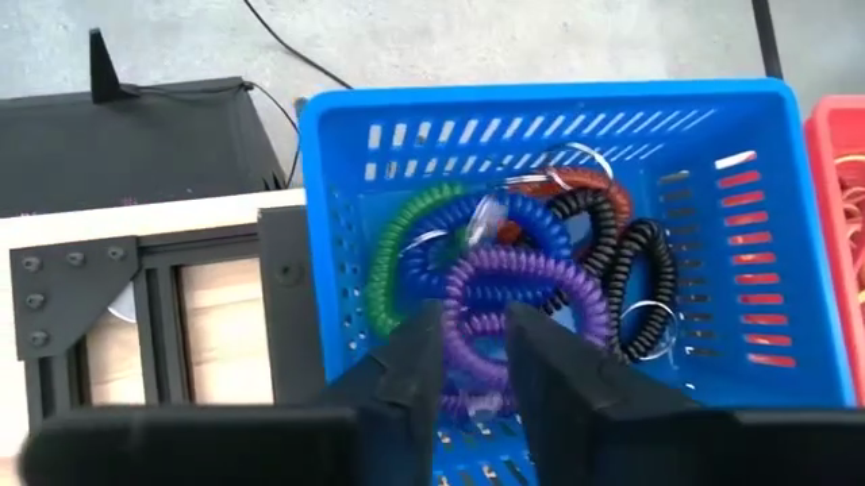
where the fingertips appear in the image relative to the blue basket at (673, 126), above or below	below
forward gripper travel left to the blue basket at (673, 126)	63 millimetres
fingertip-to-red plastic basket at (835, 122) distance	148 millimetres
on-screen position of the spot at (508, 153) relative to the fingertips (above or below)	above
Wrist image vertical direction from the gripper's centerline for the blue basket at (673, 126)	up
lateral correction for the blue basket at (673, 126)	right
